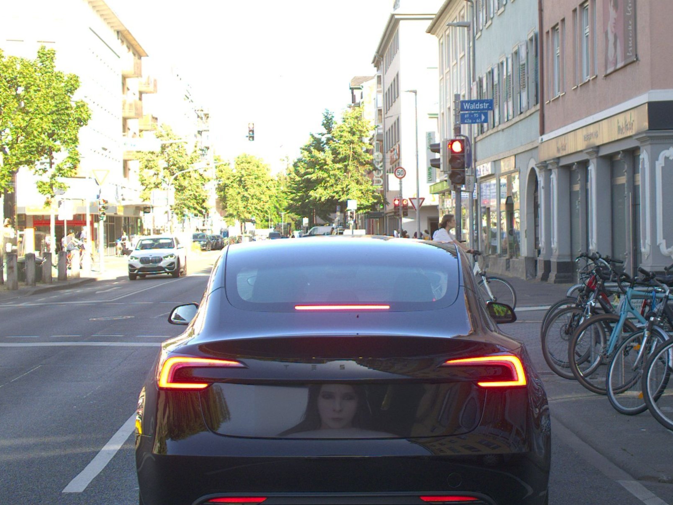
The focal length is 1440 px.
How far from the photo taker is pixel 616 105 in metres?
31.7

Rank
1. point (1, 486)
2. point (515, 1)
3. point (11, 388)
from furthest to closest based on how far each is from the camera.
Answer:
point (515, 1)
point (11, 388)
point (1, 486)

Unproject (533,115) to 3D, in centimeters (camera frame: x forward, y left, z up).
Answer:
(4362, -595, 413)

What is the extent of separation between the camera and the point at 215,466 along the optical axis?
5787mm

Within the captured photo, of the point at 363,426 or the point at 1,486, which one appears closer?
the point at 363,426

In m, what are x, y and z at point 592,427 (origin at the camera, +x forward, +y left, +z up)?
(10.80, -1.91, -1.30)

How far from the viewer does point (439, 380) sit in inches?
226

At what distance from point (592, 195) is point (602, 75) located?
2935 millimetres

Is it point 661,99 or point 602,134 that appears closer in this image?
point 661,99

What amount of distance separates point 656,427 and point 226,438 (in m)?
5.69

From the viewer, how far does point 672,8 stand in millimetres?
27190

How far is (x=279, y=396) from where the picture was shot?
19.0 ft

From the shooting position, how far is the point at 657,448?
9782 millimetres

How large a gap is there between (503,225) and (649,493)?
43355 mm

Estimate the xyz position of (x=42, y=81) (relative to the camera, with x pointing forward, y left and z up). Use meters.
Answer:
(44.51, 9.08, 5.23)

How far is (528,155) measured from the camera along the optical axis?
4474 cm

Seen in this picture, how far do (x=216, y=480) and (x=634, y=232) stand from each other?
1084 inches

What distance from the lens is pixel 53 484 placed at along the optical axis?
861 centimetres

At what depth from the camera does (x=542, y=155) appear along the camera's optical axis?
42.1 m

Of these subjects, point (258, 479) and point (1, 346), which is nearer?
point (258, 479)

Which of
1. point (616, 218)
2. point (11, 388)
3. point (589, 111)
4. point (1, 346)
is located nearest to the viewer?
point (11, 388)

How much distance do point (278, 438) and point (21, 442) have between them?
15.7ft

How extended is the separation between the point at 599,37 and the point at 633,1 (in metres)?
4.55
